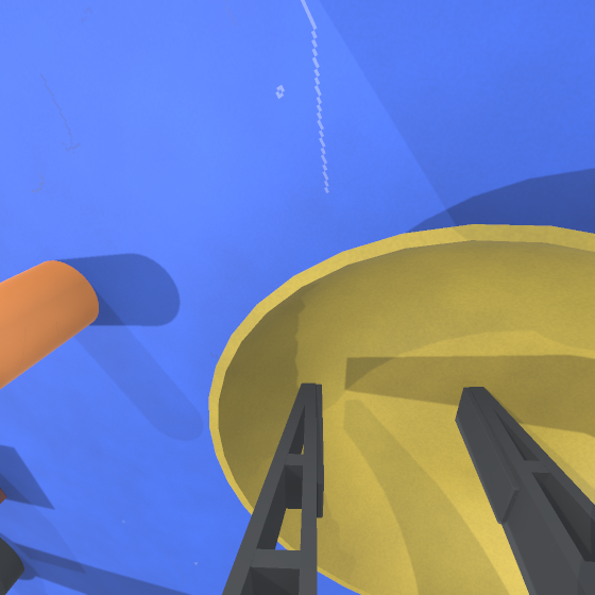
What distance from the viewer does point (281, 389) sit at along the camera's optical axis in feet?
0.41

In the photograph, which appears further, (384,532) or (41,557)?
(41,557)

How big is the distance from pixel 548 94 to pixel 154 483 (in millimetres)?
223

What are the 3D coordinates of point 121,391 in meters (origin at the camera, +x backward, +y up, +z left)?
(-0.170, -0.042, 0.078)

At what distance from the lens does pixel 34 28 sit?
105mm

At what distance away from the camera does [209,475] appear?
182 mm

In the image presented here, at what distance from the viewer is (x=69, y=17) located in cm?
10.1

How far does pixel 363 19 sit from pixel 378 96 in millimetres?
16

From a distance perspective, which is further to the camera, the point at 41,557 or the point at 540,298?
the point at 41,557

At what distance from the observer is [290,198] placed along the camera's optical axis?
0.354 ft

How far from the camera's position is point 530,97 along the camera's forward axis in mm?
83

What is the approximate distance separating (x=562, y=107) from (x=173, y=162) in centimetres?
9.8

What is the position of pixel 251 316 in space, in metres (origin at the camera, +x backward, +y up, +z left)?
(-0.091, -0.004, 0.011)

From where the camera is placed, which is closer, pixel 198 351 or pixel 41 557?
pixel 198 351

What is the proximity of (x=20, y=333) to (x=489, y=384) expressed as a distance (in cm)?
14.4

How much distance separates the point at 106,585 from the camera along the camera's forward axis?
0.29 m

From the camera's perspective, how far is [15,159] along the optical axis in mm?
127
